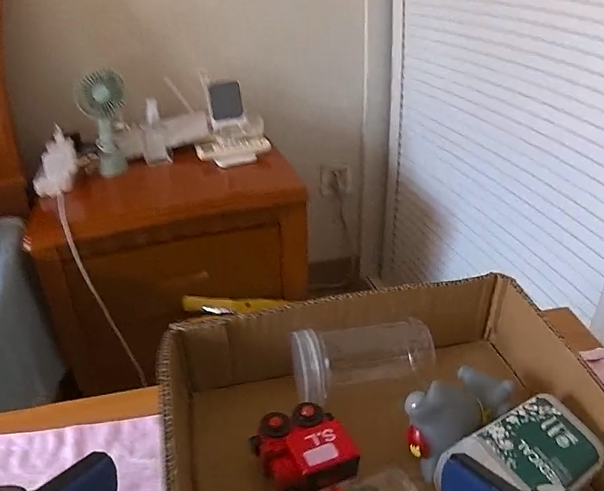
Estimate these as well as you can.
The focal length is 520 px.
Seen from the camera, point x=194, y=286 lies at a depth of 882 millimeters.
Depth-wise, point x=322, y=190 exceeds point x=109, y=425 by 996 millimeters.
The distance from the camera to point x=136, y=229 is 799 millimeters.
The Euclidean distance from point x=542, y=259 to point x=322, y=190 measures 657 millimeters.
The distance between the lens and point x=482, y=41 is 842 millimeters.
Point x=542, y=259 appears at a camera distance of 797 millimeters.
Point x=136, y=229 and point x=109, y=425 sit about 500 millimeters from each other.
